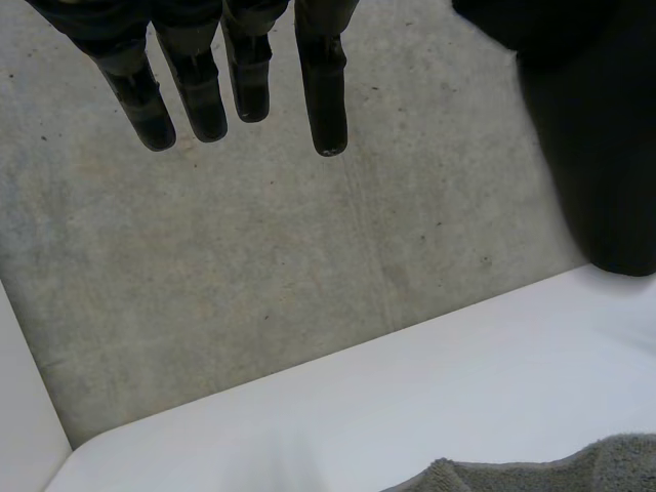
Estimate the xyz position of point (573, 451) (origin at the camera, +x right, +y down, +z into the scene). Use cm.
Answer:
(22.5, 18.6, 36.7)

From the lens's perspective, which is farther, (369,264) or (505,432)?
(369,264)

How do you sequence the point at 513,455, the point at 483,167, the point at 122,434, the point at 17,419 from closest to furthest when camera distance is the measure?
1. the point at 513,455
2. the point at 17,419
3. the point at 122,434
4. the point at 483,167

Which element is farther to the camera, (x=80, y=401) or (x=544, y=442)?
(x=80, y=401)

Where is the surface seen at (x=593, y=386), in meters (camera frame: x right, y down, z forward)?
(0.293, 0.153, 0.441)

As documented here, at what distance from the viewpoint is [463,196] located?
0.741 metres

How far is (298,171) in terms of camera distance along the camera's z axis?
2.220 ft

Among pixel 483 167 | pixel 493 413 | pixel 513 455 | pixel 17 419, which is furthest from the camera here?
pixel 483 167

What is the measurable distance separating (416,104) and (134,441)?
2.359 feet

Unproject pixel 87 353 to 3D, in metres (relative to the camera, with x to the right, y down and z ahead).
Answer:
(-0.389, 0.167, 0.643)

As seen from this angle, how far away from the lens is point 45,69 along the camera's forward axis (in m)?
0.587

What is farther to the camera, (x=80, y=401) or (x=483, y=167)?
(x=483, y=167)

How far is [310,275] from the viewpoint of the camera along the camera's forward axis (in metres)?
0.701

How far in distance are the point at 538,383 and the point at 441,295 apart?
11.48 inches

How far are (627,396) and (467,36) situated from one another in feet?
2.001

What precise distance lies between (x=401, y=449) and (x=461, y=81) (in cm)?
60.9

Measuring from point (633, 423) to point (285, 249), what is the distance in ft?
1.656

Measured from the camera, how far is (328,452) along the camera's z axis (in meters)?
0.480

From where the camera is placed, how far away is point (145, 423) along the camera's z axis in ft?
2.146

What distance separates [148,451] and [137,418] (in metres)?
0.102

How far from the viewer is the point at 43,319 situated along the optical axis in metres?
0.624

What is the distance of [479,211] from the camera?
751mm

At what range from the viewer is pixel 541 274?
2.599ft
